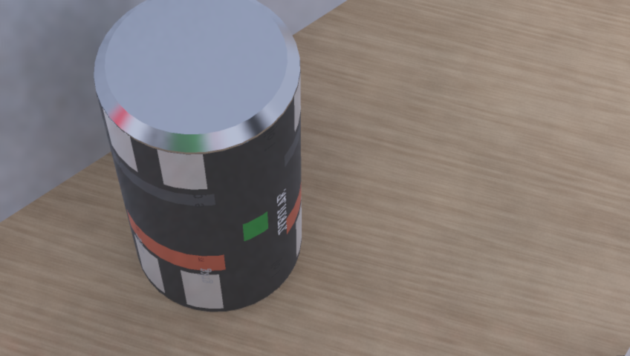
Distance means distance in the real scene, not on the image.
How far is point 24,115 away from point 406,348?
17.0cm

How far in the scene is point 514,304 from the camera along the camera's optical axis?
47.3 cm

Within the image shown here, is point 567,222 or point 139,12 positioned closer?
point 139,12

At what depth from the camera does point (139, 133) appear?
0.37m

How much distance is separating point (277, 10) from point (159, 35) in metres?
0.14

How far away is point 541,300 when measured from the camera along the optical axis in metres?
0.47

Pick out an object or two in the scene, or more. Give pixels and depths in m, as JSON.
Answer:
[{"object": "can", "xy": [206, 146], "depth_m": 0.368}]

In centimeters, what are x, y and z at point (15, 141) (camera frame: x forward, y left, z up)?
(46.0, 11.4, 1.4)

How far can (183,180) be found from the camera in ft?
1.26

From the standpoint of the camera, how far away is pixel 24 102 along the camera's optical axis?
44.8cm

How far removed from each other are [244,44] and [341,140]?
134 millimetres

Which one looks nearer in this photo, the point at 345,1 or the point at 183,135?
the point at 183,135

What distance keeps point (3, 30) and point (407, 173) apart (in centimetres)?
17.9

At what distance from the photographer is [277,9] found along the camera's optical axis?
1.704 ft

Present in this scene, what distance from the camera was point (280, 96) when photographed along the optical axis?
1.236 ft

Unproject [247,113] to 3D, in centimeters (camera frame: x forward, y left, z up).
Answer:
(37.1, 2.1, 2.0)

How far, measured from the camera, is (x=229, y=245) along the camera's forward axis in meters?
0.42

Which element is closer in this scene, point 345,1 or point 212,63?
point 212,63
